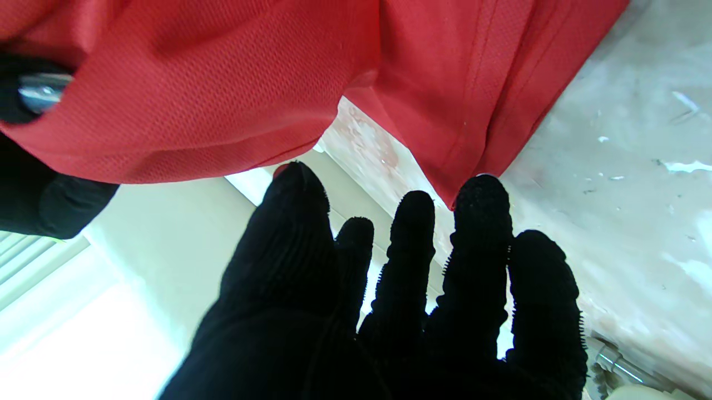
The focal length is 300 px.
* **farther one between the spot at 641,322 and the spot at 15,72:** spot at 641,322
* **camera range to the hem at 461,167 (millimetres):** 199
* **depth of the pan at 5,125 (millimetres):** no pan visible
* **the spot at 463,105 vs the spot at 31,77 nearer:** spot at 31,77
